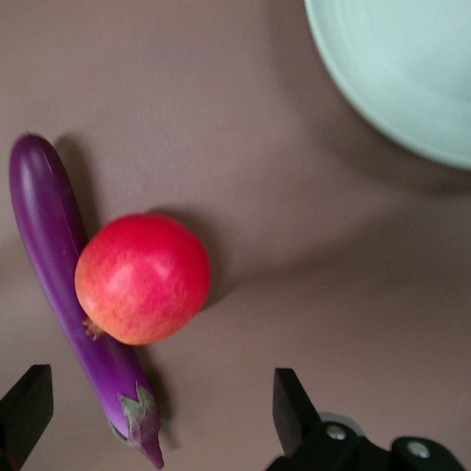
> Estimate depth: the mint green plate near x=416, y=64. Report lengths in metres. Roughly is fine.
About 0.21 m.
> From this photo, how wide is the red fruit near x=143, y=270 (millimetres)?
About 76 mm.
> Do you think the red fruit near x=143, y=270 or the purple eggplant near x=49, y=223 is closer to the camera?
The red fruit.
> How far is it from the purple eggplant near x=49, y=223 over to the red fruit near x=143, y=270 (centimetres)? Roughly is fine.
About 7 cm.
